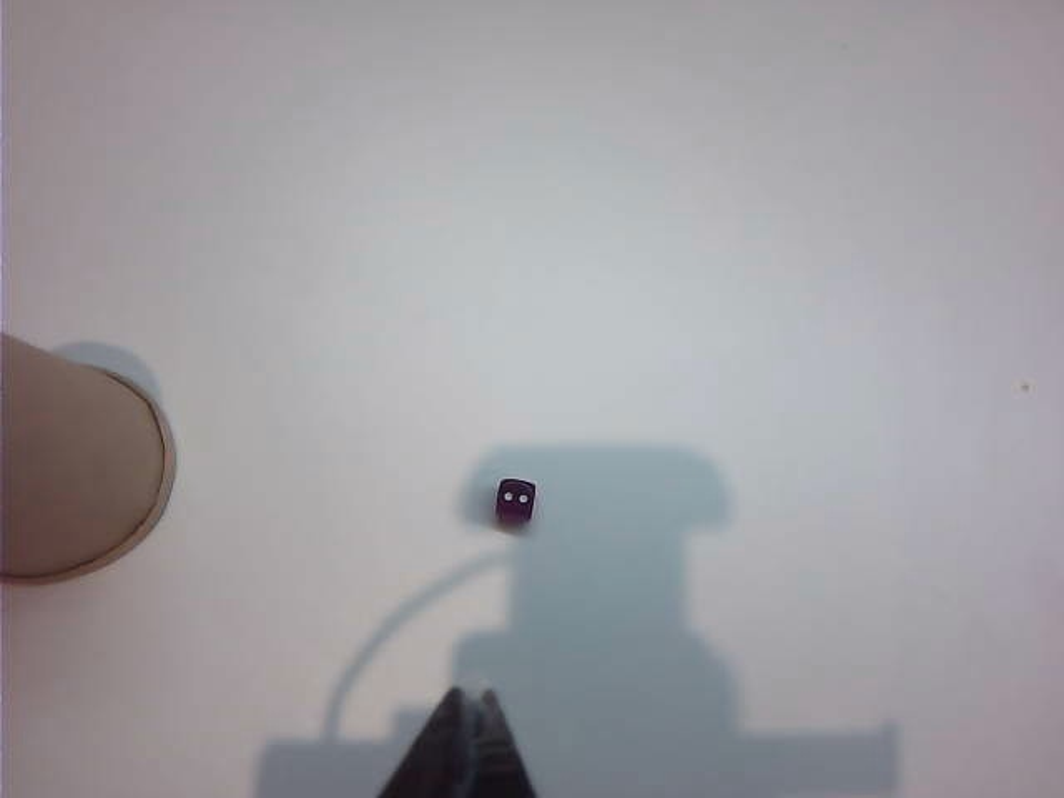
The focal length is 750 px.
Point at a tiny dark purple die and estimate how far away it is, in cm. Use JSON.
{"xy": [516, 497], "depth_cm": 24.5}
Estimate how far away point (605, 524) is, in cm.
25.6
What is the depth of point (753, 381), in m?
0.272
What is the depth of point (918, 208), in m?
0.295
